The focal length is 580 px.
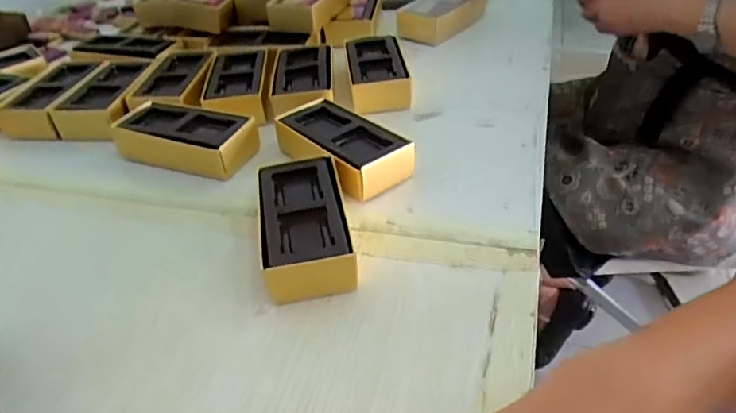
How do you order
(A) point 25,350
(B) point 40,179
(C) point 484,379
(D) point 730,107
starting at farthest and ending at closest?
(D) point 730,107 → (B) point 40,179 → (A) point 25,350 → (C) point 484,379

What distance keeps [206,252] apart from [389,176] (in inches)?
5.64

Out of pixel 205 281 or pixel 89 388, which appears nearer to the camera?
pixel 89 388

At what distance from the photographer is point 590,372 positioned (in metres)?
0.216

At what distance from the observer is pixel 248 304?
0.361 m

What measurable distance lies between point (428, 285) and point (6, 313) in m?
0.272

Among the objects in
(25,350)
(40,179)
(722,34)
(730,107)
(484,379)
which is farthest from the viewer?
(730,107)

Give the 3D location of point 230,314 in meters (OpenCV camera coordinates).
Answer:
(-0.084, 0.066, 0.355)

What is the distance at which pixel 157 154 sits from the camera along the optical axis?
48.5 cm

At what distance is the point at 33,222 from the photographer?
0.450m

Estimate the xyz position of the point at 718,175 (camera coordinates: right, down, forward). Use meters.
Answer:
(0.437, -0.039, 0.726)

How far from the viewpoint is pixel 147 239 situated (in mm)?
417

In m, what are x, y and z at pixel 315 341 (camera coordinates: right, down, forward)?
(-0.031, 0.080, 0.342)

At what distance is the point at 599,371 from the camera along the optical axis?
0.708ft

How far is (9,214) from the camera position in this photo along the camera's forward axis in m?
0.463

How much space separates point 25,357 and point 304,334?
165mm

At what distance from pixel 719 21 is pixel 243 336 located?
23.96 inches

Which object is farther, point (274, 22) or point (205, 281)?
point (274, 22)

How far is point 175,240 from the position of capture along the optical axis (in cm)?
41.3

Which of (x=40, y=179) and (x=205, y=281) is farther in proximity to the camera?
(x=40, y=179)

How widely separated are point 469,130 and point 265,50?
0.786ft

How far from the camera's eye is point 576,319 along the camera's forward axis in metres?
1.097

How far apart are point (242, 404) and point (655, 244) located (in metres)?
0.627
